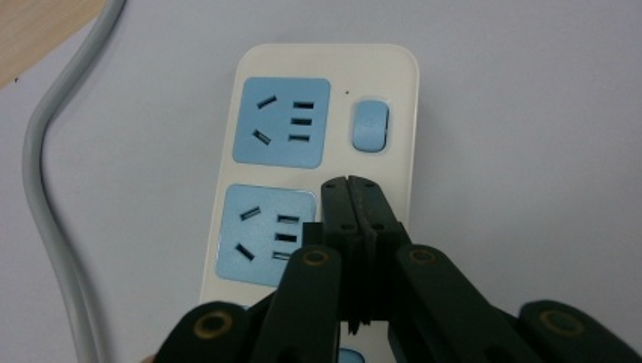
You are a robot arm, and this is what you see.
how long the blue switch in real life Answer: About 0.018 m.
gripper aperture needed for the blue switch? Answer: About 0.011 m.
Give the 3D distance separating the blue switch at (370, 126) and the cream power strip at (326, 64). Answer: About 0.030 m.
